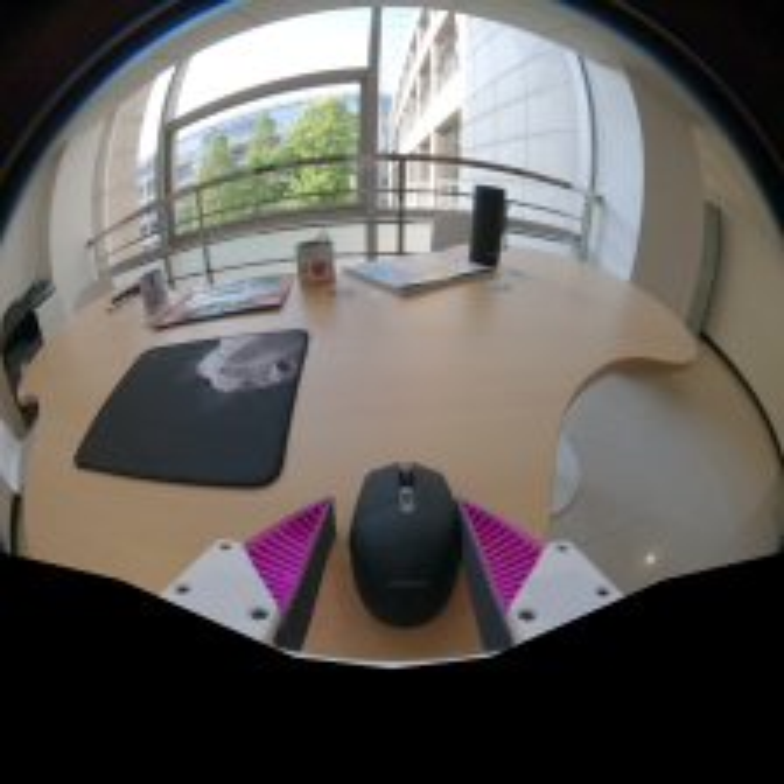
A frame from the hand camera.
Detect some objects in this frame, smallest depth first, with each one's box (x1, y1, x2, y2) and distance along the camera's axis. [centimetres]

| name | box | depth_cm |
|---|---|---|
| black mouse pad | [77, 329, 308, 486] | 27.3 |
| small can | [298, 238, 336, 287] | 51.0 |
| small can | [140, 270, 168, 315] | 52.5 |
| colorful magazine | [154, 273, 294, 329] | 52.8 |
| colorful magazine | [343, 252, 494, 294] | 56.8 |
| black speaker | [469, 186, 508, 266] | 62.0 |

